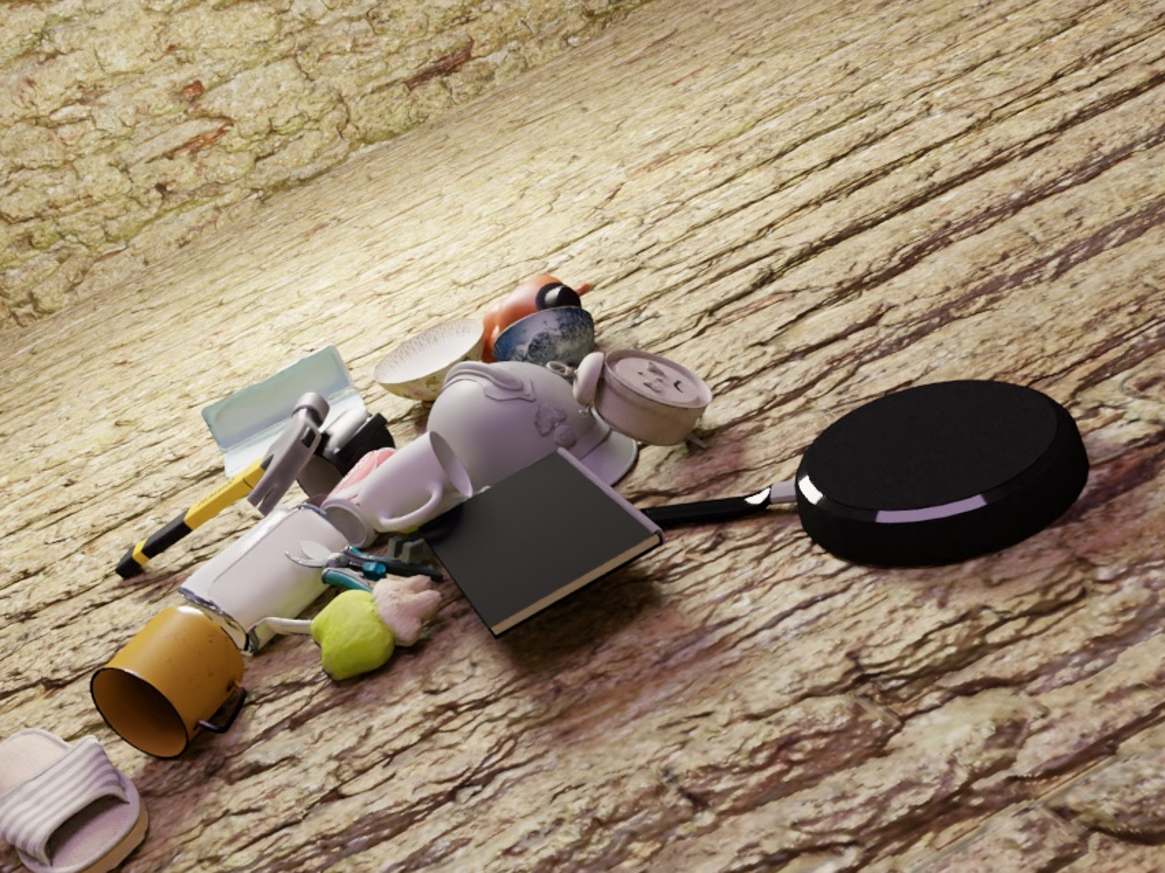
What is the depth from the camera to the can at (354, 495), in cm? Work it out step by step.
Opposite edges: (377, 449), (357, 546)
Physical size across the view ≈ 10.1 cm
Size in pixels = √((377 - 357)² + (546 - 449)²) = 99 px
Focal length ≈ 1260 px
Distance from the camera = focal length × physical size / size in pixels = 1260 × 10.1 / 99 = 128.5 cm
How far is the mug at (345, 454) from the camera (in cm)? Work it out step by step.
Opposite edges: (298, 483), (384, 418)
Physical size across the view ≈ 11.7 cm
Size in pixels = √((384 - 298)² + (483 - 418)²) = 108 px
Distance from the camera = focal length × physical size / size in pixels = 1260 × 11.7 / 108 = 136.5 cm
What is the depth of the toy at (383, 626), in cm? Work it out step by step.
Opposite edges: (314, 640), (441, 593)
Physical size across the view ≈ 11.6 cm
Size in pixels = √((441 - 314)² + (640 - 593)²) = 135 px
Distance from the camera = focal length × physical size / size in pixels = 1260 × 11.6 / 135 = 108.3 cm
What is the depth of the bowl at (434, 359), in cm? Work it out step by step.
Opposite edges: (391, 394), (476, 319)
Physical size across the view ≈ 13.5 cm
Size in pixels = √((476 - 391)² + (394 - 319)²) = 113 px
Distance from the camera = focal length × physical size / size in pixels = 1260 × 13.5 / 113 = 150.5 cm
